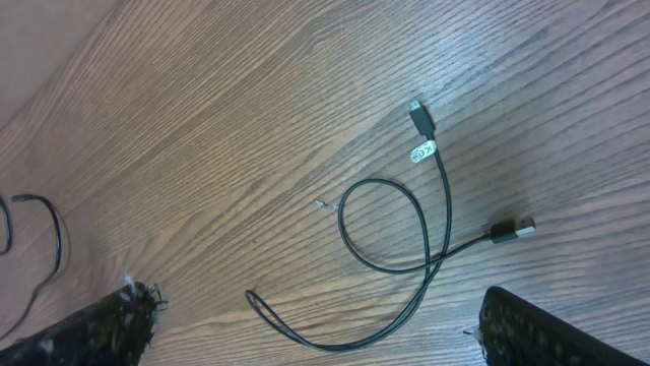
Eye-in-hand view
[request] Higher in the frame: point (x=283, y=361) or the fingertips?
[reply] The fingertips.
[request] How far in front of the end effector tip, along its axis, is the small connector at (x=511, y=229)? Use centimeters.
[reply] 13.9 cm.
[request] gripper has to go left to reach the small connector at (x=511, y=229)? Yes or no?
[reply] No.
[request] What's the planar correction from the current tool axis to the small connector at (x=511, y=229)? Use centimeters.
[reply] Right 14.2 cm, then down 6.5 cm.
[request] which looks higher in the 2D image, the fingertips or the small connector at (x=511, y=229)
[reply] The small connector at (x=511, y=229).
